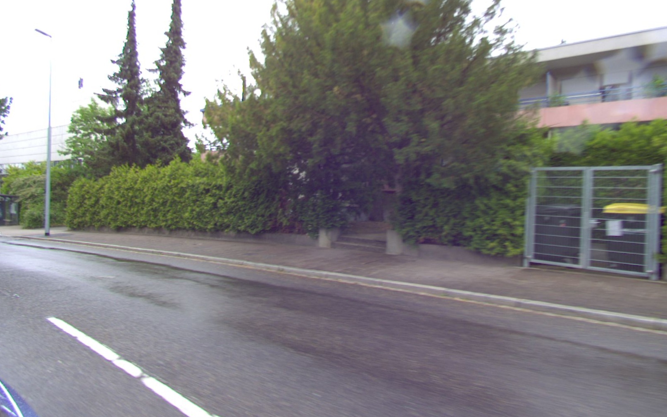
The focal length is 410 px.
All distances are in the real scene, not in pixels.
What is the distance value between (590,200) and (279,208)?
9.11 metres

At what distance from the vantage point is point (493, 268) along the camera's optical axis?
879 cm

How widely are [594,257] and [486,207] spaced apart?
2.89 m

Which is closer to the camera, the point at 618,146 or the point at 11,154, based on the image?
the point at 618,146

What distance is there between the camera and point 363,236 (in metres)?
12.7

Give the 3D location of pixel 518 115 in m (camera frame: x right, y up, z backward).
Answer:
(3.58, 1.74, -7.87)

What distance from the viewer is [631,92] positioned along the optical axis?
16371mm

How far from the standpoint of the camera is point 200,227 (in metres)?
16.8

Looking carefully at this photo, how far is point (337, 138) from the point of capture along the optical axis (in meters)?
10.2

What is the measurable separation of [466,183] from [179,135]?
66.6 feet

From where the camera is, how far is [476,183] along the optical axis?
9.38 m

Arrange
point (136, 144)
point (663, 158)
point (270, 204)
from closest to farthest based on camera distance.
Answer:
point (663, 158) < point (270, 204) < point (136, 144)

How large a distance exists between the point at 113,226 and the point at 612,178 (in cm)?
2150

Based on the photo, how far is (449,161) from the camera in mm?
9198

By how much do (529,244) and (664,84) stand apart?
11178 millimetres

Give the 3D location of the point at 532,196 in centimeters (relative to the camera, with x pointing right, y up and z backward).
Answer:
(429, 25, -885)

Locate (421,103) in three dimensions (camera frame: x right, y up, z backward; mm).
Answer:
(1626, 1893, -7581)

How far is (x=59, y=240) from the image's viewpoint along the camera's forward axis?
18.6 meters

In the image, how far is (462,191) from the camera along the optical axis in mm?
9850

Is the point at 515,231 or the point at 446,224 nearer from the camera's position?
the point at 515,231

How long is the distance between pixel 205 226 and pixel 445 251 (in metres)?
10.3

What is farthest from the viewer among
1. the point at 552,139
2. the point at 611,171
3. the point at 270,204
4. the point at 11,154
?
the point at 11,154

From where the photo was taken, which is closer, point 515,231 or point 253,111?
point 515,231
